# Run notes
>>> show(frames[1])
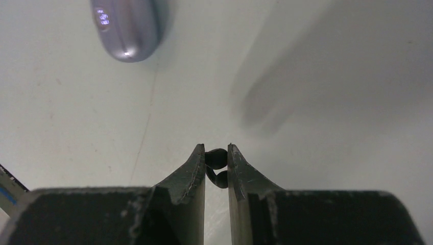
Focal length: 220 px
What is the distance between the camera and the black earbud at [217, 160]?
about 14.5 centimeters
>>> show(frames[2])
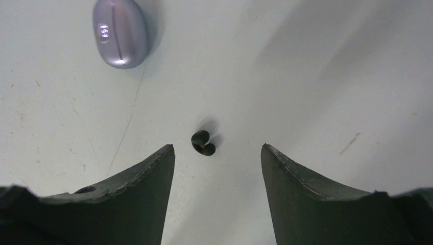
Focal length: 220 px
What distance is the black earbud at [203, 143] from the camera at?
about 21.4 centimeters
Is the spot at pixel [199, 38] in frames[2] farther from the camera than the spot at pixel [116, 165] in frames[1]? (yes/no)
no
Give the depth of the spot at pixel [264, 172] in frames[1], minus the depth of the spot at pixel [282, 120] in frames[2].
-3.1 centimeters
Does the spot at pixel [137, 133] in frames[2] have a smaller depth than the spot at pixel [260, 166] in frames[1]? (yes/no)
no
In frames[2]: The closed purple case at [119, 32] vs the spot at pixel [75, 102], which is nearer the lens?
the closed purple case at [119, 32]
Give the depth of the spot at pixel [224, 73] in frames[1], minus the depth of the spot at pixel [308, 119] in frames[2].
-4.1 centimeters
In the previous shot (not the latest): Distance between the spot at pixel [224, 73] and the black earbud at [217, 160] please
about 6.2 centimeters
